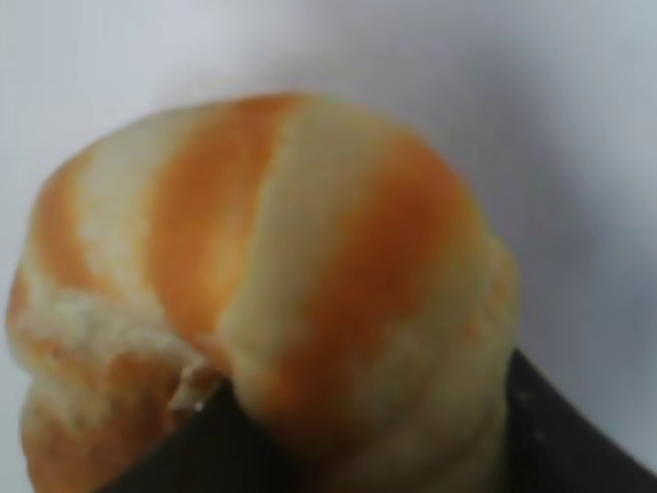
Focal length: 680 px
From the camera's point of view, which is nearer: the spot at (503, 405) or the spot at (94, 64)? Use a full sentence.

Depth-wise, of the spot at (503, 405) and the spot at (94, 64), the nearer is the spot at (503, 405).

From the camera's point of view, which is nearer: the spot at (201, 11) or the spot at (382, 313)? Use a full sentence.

Depth-wise, of the spot at (201, 11) and the spot at (382, 313), the nearer is the spot at (382, 313).

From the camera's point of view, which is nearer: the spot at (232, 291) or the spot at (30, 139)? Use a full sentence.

Depth-wise, of the spot at (232, 291) and the spot at (30, 139), the nearer is the spot at (232, 291).

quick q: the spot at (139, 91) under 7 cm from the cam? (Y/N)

N

